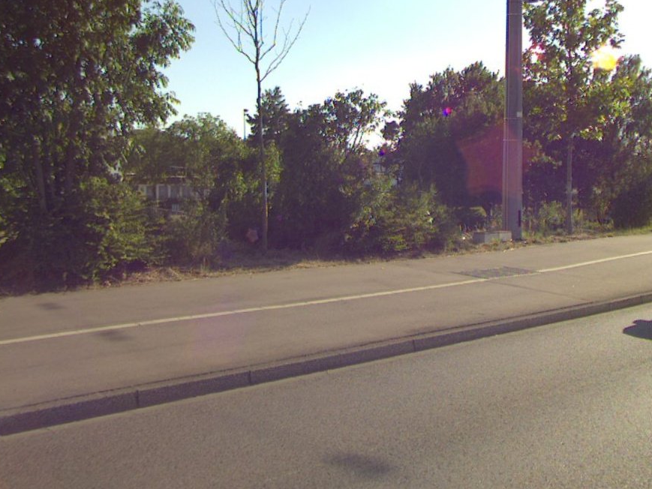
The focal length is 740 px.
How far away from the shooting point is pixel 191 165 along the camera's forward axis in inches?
757

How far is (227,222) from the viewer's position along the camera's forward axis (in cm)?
1447

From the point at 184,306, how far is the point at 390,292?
2801 millimetres

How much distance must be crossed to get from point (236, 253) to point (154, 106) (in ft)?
9.84

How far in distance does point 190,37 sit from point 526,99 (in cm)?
1282

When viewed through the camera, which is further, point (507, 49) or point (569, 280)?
point (507, 49)

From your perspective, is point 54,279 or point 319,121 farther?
point 319,121

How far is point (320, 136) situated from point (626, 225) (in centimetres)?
1277

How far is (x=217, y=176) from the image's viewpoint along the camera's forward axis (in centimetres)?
1798

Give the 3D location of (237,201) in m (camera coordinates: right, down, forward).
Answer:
(-1.72, -0.81, 14.36)

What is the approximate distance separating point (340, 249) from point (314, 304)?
487 cm

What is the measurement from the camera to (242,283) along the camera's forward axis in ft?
33.1

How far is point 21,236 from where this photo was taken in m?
9.89

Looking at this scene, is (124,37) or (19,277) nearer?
(19,277)

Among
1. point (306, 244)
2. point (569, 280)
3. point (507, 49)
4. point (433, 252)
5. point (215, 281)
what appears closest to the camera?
point (215, 281)

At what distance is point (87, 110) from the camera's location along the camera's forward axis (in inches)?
439

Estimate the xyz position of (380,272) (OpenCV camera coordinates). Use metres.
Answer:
(0.82, 0.41, 11.51)

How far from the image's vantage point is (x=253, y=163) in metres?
17.7

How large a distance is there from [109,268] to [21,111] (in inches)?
91.0

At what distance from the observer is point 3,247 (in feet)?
32.9

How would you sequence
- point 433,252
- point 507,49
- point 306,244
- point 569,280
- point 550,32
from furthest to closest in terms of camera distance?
point 550,32, point 507,49, point 433,252, point 306,244, point 569,280

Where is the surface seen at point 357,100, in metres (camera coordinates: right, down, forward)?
(0.59, -2.64, 14.03)

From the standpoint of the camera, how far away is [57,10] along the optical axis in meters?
8.98
